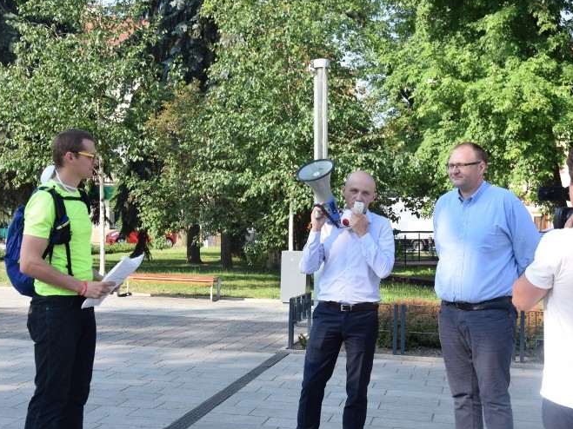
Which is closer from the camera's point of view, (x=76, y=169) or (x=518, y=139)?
(x=76, y=169)

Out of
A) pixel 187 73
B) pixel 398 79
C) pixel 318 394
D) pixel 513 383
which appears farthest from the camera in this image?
pixel 187 73

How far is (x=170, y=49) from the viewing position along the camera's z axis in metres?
28.9

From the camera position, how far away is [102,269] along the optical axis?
20.3 metres

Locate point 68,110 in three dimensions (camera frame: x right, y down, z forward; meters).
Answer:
(-5.22, -2.49, 18.89)

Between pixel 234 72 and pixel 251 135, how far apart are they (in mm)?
1832

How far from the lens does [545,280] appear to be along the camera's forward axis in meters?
2.83

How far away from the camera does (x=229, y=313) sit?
1357cm

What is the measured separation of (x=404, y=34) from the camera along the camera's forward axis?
2377 cm

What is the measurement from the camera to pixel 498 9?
62.0 feet

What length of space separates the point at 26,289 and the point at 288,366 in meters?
4.75

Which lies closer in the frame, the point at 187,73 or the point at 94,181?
the point at 94,181

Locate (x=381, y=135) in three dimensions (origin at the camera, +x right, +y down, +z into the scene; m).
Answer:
(2.34, -1.94, 19.73)

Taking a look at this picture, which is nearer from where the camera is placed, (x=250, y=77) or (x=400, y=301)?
(x=400, y=301)

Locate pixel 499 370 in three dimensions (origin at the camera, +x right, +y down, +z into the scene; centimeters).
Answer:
(118, 86, 442)

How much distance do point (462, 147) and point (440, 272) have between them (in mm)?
747

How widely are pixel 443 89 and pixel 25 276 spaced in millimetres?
15760

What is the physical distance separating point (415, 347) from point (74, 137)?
634cm

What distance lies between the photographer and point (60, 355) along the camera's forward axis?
392cm

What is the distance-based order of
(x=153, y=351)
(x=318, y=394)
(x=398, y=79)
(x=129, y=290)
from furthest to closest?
(x=398, y=79), (x=129, y=290), (x=153, y=351), (x=318, y=394)

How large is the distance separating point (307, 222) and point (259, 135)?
3393 mm

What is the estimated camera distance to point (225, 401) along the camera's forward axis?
663 centimetres

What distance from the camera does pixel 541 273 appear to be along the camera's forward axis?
2.83m
